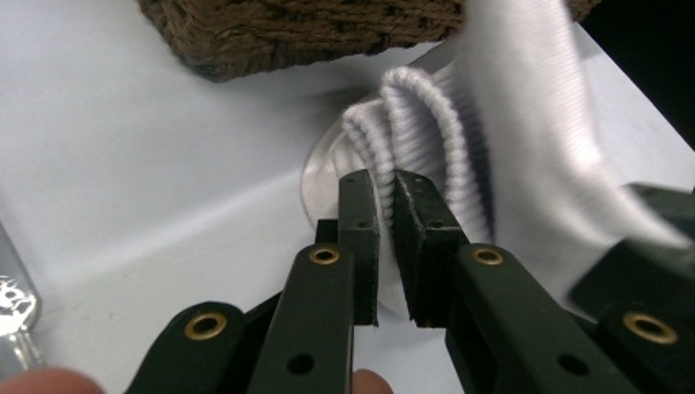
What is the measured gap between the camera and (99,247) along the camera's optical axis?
0.270 ft

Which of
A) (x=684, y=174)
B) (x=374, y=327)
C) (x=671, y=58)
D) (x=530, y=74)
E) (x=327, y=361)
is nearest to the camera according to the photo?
(x=327, y=361)

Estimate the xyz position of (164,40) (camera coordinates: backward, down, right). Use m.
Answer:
(-0.116, -0.052, -0.060)

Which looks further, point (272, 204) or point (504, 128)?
point (272, 204)

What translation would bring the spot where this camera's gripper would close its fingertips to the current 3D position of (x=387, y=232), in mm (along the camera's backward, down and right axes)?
(15, 8, 1)

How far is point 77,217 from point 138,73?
0.049m

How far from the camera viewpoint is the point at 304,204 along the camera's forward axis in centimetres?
11.2

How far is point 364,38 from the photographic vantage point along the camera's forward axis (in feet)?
0.488

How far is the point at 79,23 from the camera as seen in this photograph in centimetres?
10.6

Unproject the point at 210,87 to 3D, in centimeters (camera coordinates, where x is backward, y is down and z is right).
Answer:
(-11.6, -3.6, -4.5)

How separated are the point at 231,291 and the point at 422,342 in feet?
0.195

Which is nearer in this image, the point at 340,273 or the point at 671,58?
the point at 340,273

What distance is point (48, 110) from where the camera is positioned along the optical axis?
0.091 meters

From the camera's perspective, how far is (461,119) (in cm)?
8.9

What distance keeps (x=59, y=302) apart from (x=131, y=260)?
0.051ft

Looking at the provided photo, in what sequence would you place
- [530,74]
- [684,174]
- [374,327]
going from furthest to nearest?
[684,174] → [374,327] → [530,74]

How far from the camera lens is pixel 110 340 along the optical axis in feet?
0.248

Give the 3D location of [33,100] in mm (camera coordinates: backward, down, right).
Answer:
(-90, -25, -80)

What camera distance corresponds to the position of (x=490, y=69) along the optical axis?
7.8 cm

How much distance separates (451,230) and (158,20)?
4.37 inches

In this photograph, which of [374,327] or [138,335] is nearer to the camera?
[138,335]

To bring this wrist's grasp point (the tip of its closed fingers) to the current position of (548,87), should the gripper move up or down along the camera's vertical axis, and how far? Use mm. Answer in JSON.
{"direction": "up", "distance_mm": 24}

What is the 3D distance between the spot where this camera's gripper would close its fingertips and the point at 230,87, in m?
0.063

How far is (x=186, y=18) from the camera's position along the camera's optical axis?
100mm

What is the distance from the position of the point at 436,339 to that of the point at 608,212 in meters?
0.060

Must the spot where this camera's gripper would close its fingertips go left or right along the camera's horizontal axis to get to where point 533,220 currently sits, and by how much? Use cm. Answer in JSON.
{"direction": "right", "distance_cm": 3.1}
